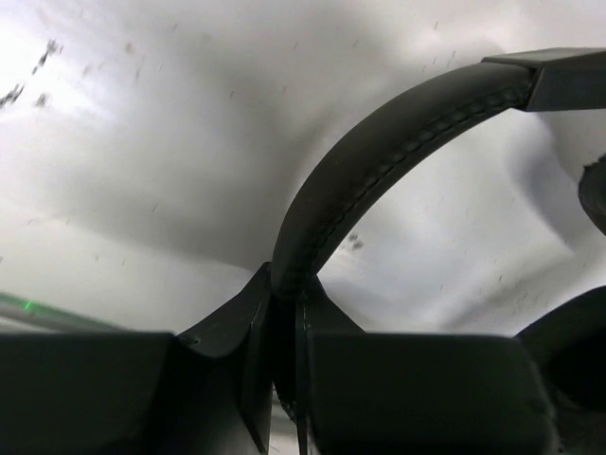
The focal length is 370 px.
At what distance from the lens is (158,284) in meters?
0.14

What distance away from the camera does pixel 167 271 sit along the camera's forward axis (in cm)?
14.0

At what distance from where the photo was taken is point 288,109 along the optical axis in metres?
0.12

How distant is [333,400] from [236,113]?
0.325ft

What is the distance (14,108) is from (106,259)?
54 millimetres

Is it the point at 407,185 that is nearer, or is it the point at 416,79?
the point at 416,79

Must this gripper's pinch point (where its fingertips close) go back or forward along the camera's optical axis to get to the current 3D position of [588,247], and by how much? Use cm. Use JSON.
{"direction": "forward", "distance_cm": 3.9}

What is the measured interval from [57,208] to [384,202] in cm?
11.3

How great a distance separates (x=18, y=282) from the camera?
0.13 metres

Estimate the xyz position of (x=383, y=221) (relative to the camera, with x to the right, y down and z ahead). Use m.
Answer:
(0.032, -0.004, 0.149)

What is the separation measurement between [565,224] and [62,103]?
0.21 meters

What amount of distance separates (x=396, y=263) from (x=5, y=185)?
0.470ft

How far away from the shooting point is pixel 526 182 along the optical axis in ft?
0.51

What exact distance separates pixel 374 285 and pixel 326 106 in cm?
8.6

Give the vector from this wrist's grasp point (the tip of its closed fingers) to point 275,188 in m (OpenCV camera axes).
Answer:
(-0.004, -0.032, -0.019)

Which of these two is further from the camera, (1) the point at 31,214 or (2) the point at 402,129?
(1) the point at 31,214

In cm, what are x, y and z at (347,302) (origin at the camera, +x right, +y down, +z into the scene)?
(2.0, 3.3, 17.1)

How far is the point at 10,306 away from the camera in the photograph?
13.6 cm

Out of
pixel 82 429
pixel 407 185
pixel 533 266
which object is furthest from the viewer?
pixel 533 266

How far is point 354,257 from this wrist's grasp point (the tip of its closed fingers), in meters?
0.03

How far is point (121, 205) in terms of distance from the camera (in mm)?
121

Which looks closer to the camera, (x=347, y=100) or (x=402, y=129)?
(x=402, y=129)

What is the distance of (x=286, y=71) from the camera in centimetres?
10.9

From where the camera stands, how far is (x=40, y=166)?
0.357 feet

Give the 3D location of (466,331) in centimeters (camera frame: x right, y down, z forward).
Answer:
(9.1, 5.6, 20.5)

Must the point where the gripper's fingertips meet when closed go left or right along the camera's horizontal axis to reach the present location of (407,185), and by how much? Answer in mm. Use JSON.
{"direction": "right", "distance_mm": 46}

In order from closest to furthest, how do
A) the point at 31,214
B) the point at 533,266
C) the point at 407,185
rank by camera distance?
1. the point at 31,214
2. the point at 407,185
3. the point at 533,266
